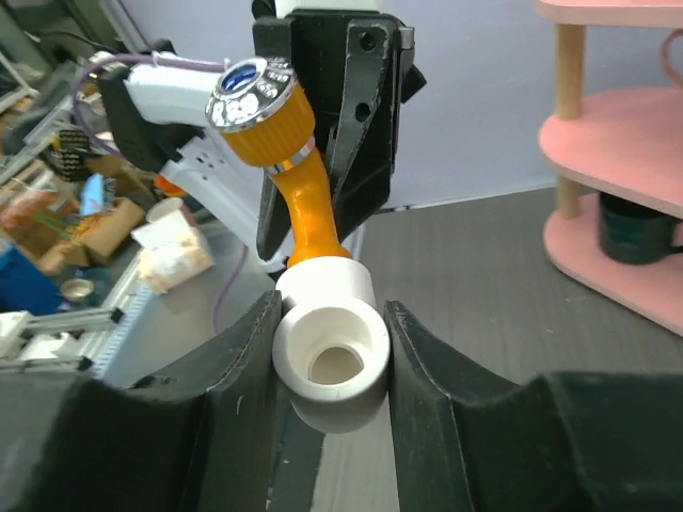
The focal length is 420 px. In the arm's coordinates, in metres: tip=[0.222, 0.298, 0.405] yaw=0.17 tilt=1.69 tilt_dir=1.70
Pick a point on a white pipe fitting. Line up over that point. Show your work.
White pipe fitting: at (331, 346)
Going straight down, the gripper lands at: (335, 305)
Error right in the image ≈ 0.000 m
Error up in the image ≈ -0.019 m
Image right, in the arm's axes = (cos(yaw), sin(yaw)) = (cos(0.17), sin(0.17)) = (0.986, 0.169)
Image up, in the arm's axes = (-sin(yaw), cos(yaw)) = (-0.169, 0.986)
Move = error right × image right + error up × image up = 0.000 × (0.986, 0.169) + (-0.019) × (-0.169, 0.986) = (0.003, -0.019) m
Goal = tip + move = (0.222, 0.298) + (0.003, -0.019) = (0.225, 0.279) m
Length of the move = √(0.003² + (-0.019)²) = 0.019 m
Lined up already (within 0.02 m)? 0.019 < 0.02, so yes
